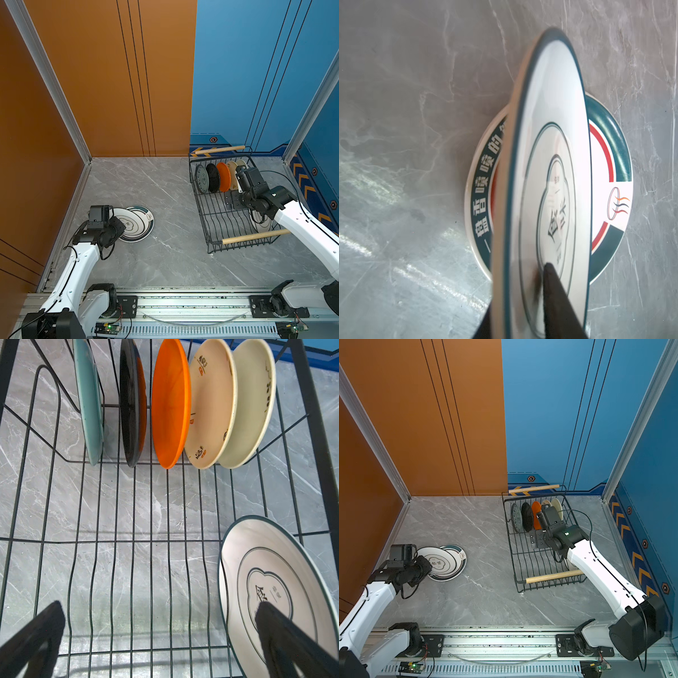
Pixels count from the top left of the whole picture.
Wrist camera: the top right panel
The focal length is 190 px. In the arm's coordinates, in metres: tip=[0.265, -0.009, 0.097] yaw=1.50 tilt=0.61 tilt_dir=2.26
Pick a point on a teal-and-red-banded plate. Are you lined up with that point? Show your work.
Teal-and-red-banded plate: pixel (614, 147)
Spot straight below the gripper: (528, 276)
Error right in the picture ≈ 0.135 m
Error up in the picture ≈ 0.063 m
Picture right, in the arm's axes = (cos(yaw), sin(yaw)) = (cos(1.50), sin(1.50)) = (0.071, 0.997)
Picture up, in the arm's axes = (-sin(yaw), cos(yaw)) = (-0.997, 0.071)
Move = error right * picture right + error up * picture up = 0.135 * (0.071, 0.997) + 0.063 * (-0.997, 0.071) = (-0.053, 0.139) m
New position = tip + move = (0.265, -0.009) + (-0.053, 0.139) = (0.212, 0.130) m
Distance to move = sqrt((-0.053)^2 + 0.139^2) = 0.149 m
Lined up (within 0.02 m)? 0.149 >= 0.02, so no
